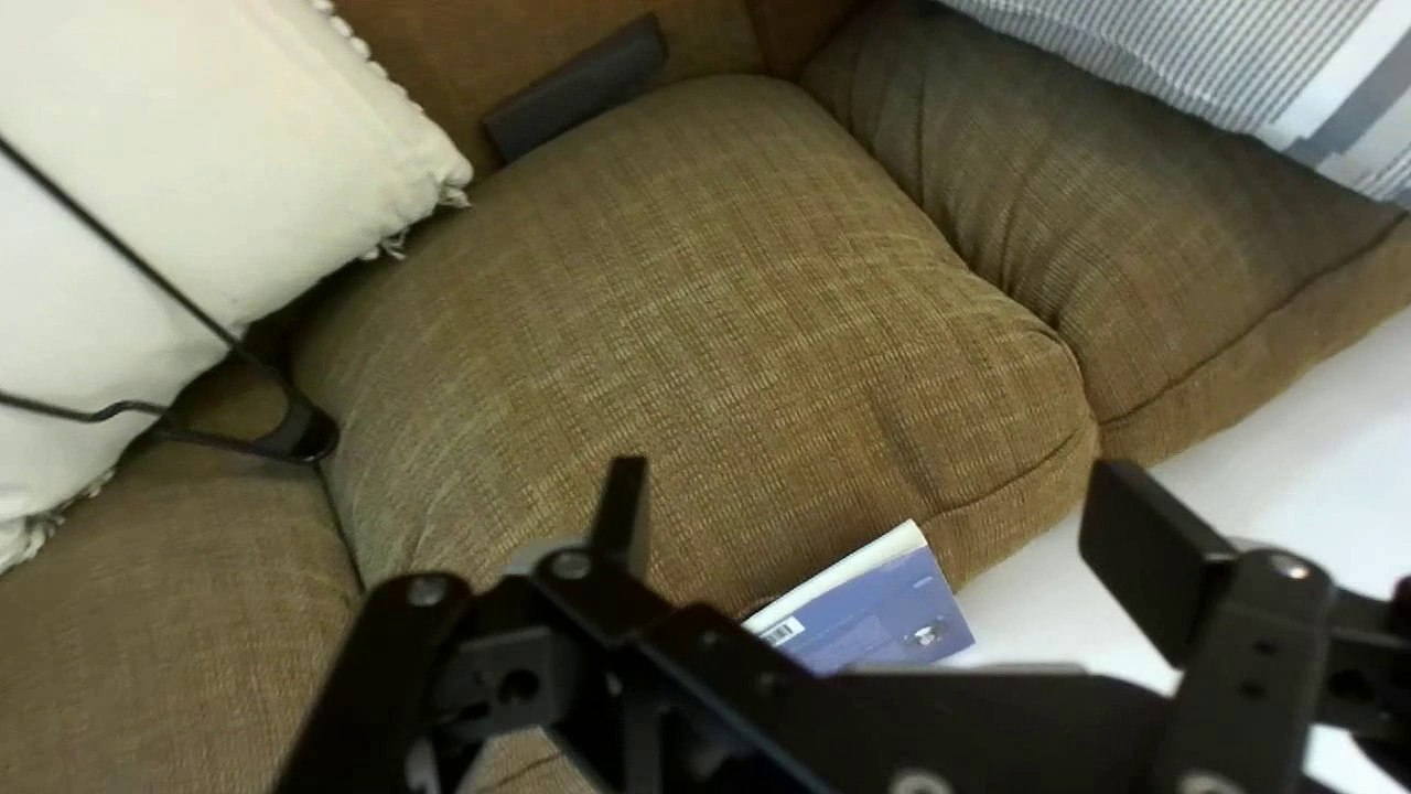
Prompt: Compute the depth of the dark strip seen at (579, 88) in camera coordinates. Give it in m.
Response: 0.730 meters

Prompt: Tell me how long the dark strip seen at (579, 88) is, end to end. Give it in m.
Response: 0.186 meters

